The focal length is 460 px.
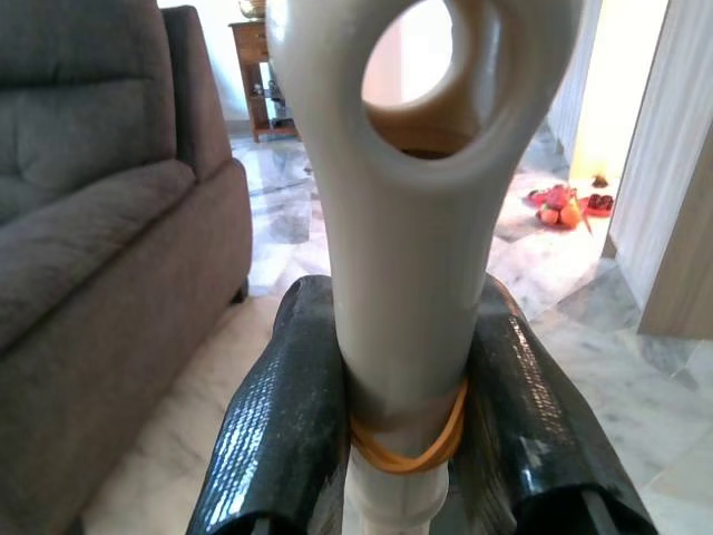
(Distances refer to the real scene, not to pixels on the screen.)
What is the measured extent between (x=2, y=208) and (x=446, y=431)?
1.270 meters

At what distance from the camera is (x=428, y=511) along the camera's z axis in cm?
9.9

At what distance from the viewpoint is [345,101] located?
7.1 cm

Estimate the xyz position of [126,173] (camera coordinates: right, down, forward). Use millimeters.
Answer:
(-488, -192, 942)

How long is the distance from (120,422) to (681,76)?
1.438 m

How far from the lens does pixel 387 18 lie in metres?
0.064

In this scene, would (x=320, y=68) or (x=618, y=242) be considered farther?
(x=618, y=242)

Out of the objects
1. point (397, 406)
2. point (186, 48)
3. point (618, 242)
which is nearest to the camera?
point (397, 406)

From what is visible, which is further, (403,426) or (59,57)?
(59,57)

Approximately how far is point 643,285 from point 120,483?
1.320 metres

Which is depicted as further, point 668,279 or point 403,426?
point 668,279

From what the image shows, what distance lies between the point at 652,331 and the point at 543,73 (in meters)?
1.319

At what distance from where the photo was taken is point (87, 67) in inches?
35.62

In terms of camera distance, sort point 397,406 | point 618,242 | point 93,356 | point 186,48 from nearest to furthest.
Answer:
point 397,406
point 93,356
point 186,48
point 618,242

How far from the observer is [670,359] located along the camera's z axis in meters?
1.096

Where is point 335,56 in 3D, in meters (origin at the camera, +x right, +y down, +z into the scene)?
(-0.004, -0.031, 0.066)

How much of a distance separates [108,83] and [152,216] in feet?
0.955

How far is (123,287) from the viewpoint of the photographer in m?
0.853

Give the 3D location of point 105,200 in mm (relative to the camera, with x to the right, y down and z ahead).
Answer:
(-488, -125, 863)

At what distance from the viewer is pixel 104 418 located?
2.751 feet

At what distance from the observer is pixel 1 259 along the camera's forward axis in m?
0.791

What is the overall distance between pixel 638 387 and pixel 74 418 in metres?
1.172

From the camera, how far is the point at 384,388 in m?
0.065
